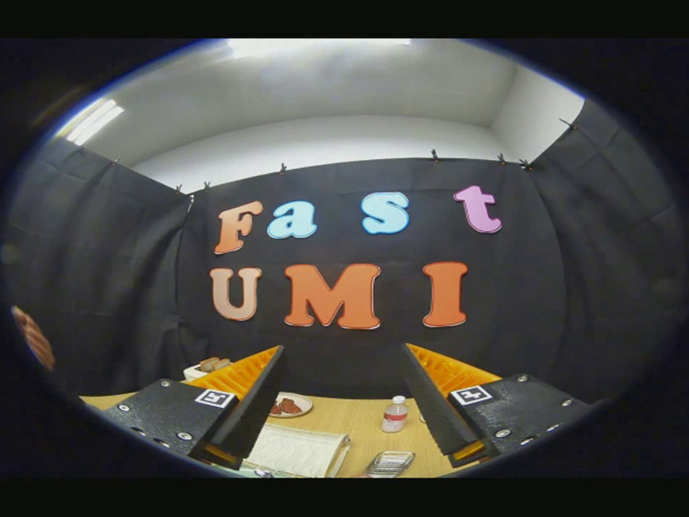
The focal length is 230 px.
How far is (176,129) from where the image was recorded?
146.0 cm

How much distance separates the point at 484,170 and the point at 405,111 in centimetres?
115.3

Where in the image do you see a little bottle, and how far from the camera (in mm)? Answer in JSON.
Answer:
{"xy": [395, 414], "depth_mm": 475}

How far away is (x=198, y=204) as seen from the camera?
1.071m

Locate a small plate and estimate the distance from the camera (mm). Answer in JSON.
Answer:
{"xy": [291, 406], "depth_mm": 646}

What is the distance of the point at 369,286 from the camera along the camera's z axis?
809 mm

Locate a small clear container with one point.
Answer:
[390, 463]

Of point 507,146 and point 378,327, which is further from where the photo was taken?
point 507,146

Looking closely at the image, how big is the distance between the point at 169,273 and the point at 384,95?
195.9 cm

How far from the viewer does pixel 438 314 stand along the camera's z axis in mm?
740

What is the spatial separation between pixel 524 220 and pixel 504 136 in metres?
1.302

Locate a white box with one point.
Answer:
(195, 373)

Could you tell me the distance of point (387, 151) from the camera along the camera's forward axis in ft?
4.744

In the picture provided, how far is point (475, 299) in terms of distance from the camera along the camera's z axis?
0.725 meters

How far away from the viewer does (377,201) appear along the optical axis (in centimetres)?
87.6

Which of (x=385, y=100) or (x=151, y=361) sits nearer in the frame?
(x=151, y=361)

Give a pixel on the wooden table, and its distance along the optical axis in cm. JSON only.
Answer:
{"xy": [366, 431], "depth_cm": 53.7}

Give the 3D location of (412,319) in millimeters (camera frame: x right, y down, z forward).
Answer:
(233, 238, 756)

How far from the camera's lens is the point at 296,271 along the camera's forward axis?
878 millimetres

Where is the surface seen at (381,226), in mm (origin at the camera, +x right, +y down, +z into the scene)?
(137, -136, 854)

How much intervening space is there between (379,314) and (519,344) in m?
0.574

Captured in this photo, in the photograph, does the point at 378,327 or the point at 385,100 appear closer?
the point at 378,327
